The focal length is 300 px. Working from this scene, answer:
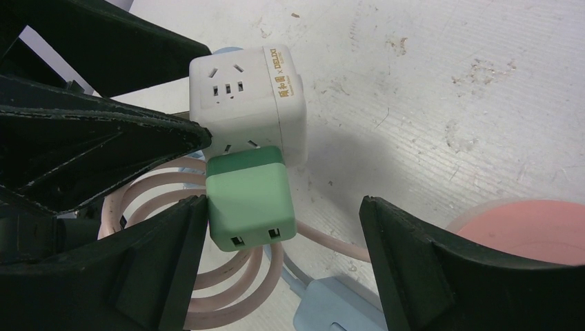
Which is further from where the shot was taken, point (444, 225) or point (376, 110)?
point (376, 110)

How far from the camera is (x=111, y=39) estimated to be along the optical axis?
159 millimetres

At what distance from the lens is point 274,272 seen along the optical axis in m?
0.17

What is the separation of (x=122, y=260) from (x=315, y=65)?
10.07 inches

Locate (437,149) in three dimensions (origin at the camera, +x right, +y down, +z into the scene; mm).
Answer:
(107, -11, 216)

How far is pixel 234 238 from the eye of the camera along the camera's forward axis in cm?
13.7

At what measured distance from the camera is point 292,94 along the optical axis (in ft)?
0.48

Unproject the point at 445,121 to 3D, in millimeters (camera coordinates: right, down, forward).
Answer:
(113, -32, 216)

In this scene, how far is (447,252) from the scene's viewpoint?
7.6 cm

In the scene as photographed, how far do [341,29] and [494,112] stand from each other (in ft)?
0.50

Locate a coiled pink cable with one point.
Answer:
(228,290)

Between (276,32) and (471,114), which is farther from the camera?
(276,32)

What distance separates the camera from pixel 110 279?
69mm

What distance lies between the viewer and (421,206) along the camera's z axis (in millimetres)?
216

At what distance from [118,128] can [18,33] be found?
0.270 feet

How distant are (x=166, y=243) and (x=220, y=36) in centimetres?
34.2

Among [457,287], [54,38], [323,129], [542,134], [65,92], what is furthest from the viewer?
[323,129]

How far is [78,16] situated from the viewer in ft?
0.49
